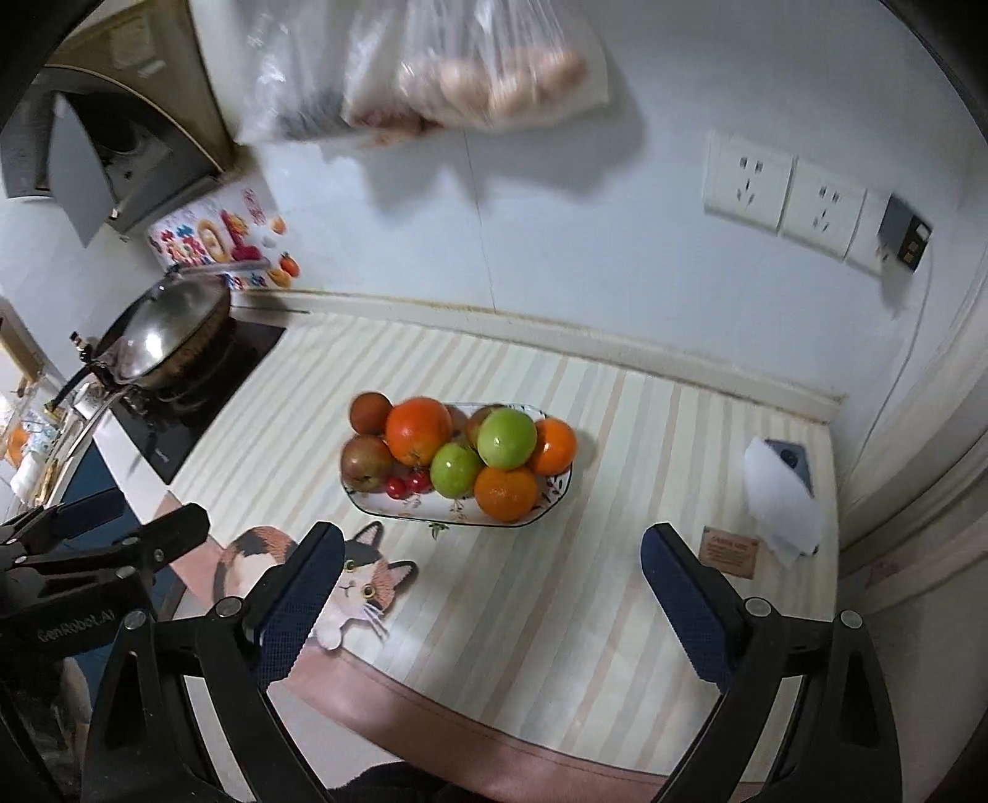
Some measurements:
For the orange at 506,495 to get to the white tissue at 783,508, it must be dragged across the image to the right.
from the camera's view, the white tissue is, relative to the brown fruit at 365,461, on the right.
